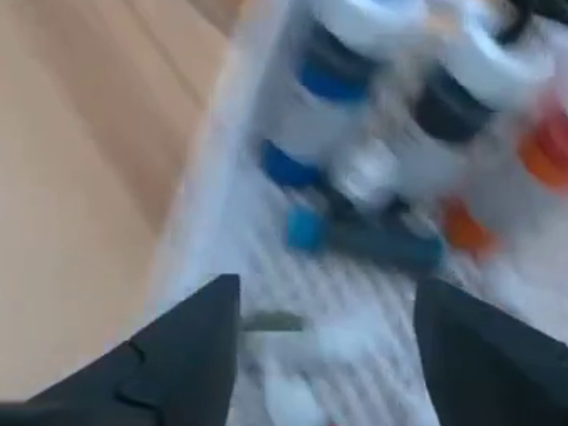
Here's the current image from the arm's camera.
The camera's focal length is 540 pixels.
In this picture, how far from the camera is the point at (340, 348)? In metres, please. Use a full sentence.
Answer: Along the camera's viewing axis, the point at (340, 348) is 0.211m out.
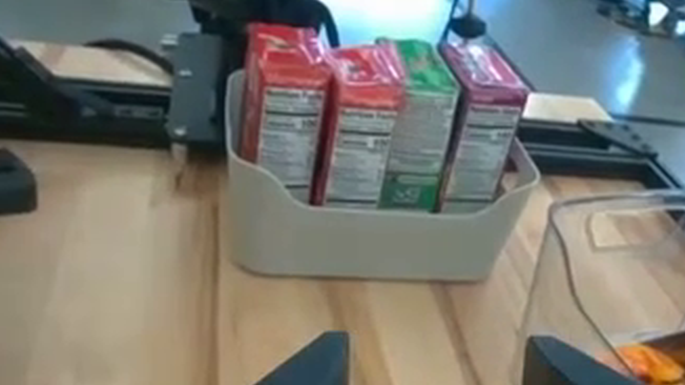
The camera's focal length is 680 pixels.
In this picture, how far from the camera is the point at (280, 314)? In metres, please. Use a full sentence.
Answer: Along the camera's viewing axis, the point at (280, 314) is 0.404m out.
